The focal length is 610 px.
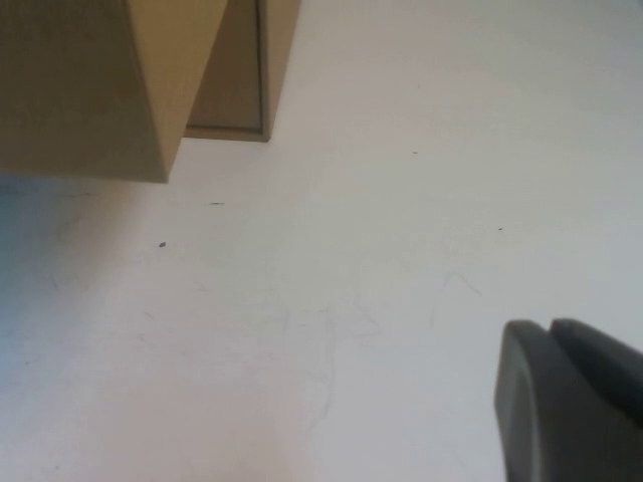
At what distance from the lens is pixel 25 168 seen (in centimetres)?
18.1

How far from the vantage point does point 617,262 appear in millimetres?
322

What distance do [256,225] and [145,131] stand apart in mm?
181

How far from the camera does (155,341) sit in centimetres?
28.1

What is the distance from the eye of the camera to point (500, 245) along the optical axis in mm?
332

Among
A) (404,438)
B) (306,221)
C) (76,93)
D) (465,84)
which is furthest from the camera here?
(465,84)

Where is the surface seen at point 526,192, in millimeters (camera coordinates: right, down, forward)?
(129, -34, 369)

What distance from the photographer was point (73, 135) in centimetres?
17.0

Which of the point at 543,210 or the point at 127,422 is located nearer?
the point at 127,422

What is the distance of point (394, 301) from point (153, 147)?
165mm

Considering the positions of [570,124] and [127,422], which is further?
[570,124]

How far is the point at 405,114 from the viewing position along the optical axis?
0.44 metres

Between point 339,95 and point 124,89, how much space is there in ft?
1.06

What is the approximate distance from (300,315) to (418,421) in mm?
76

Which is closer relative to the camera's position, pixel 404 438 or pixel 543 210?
pixel 404 438

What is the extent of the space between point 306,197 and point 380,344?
120 millimetres

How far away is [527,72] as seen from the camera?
49.4 centimetres

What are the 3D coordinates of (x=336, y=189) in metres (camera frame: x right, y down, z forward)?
(0.014, -0.036, 0.372)

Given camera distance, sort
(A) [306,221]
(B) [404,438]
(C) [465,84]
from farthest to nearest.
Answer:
1. (C) [465,84]
2. (A) [306,221]
3. (B) [404,438]

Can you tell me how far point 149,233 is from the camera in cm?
34.1

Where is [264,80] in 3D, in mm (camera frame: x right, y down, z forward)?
(-31, -106, 384)

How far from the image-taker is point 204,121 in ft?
1.36

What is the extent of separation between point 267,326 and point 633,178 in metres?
0.25
